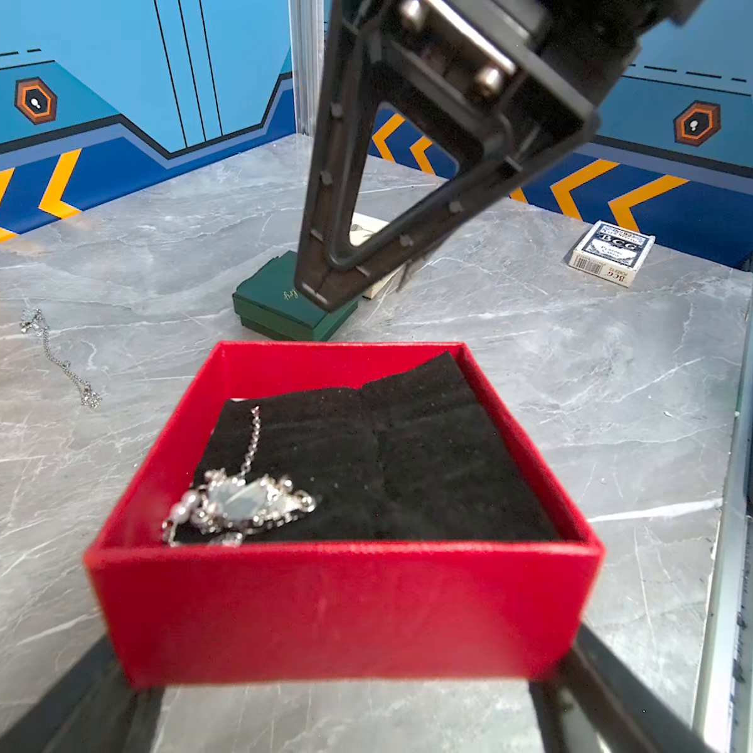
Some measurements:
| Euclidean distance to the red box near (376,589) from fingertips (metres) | 0.034 |
